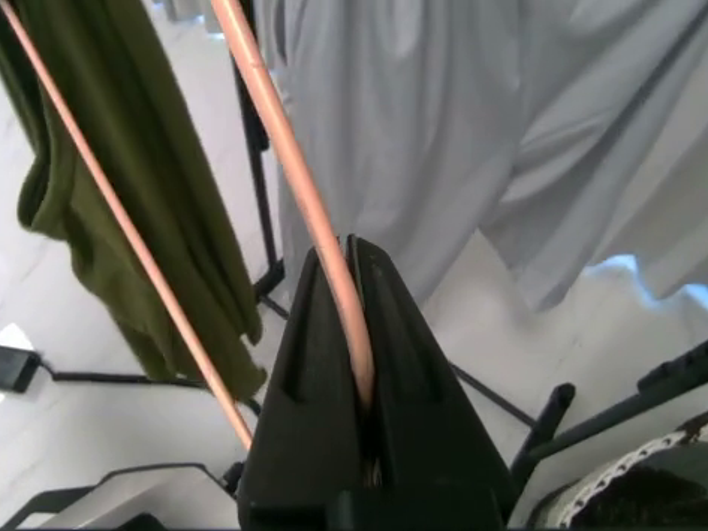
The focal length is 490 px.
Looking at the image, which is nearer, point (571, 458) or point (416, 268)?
point (416, 268)

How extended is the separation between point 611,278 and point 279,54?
1.162 m

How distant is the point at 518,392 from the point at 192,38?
68.53 inches

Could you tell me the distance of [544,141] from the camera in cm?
63.6

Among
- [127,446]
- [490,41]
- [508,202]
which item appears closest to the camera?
[490,41]

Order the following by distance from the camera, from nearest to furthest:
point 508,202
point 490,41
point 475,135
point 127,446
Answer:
point 490,41 → point 475,135 → point 508,202 → point 127,446

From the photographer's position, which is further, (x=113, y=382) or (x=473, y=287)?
(x=473, y=287)

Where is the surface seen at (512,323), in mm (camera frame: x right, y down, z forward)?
(394, 147, 1264)

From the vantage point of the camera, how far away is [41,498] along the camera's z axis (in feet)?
2.497

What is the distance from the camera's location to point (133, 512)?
742mm

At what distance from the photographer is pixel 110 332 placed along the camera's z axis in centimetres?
116.5

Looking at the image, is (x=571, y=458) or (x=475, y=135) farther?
(x=571, y=458)

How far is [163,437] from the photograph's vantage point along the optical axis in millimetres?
1045

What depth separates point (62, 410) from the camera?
104.8 centimetres

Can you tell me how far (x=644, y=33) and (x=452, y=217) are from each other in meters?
0.303

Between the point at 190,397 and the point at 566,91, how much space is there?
0.960m

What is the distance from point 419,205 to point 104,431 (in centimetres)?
86.8

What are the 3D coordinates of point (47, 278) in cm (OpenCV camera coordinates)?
(-83.3, 3.7, 123.2)

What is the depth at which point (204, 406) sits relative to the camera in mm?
1094

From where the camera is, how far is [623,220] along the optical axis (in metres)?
1.209

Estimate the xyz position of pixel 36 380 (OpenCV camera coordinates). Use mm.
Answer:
(-757, 276, 1078)

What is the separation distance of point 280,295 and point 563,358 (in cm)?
71.4

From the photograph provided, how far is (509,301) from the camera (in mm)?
1300
